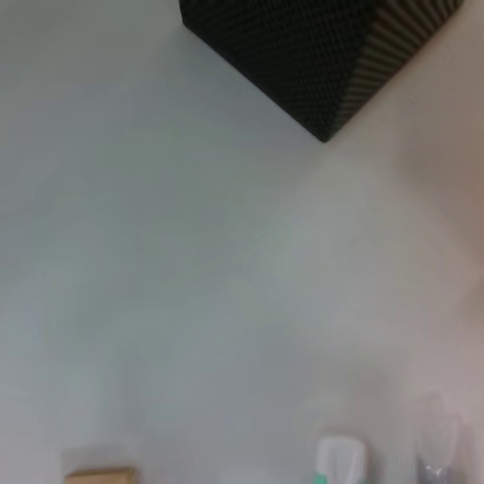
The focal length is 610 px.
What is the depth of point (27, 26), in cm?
23.9
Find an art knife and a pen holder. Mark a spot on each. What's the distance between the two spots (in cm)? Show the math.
Art knife: at (340, 463), depth ≈ 19.6 cm
Pen holder: at (313, 51), depth ≈ 16.8 cm
Gap across the image ≈ 12.3 cm
Depth gap = 19.6 - 16.8 = 2.8 cm
Straight-line distance = √(gap across the image² + depth gap²) = √(12.3² + 2.8²) = 12.6 cm
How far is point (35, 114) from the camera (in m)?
0.23
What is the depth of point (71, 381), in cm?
21.2
